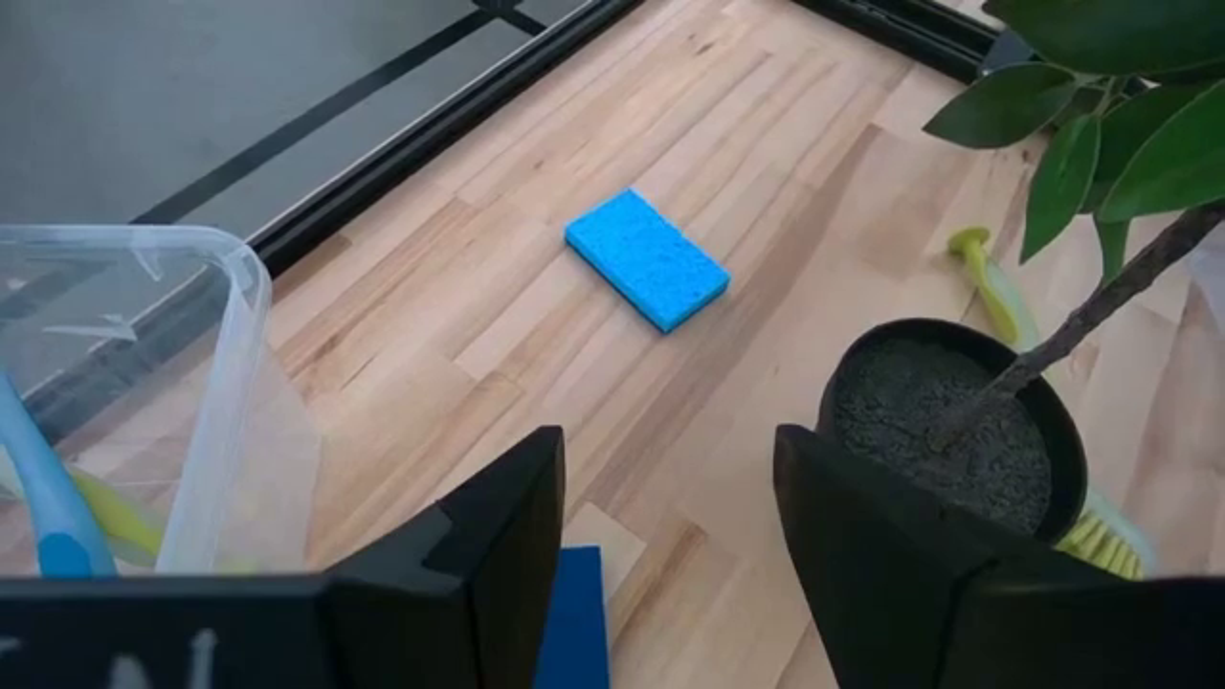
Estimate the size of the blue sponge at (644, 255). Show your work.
Real size ~ 10.2 cm
Opposite edges: (596, 209), (699, 307)
Apparent size = sqrt((699 - 596)**2 + (307 - 209)**2) = 142 px
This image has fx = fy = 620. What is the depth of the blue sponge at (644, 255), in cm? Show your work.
Distance = focal length * real size / apparent size = 620 * 10.2 / 142 = 44.5 cm
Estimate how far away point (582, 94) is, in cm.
52.3
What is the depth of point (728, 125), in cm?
52.1
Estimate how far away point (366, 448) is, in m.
0.352
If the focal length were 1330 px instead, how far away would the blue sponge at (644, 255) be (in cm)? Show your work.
Distance = focal length * real size / apparent size = 1330 * 10.2 / 142 = 95.5 cm
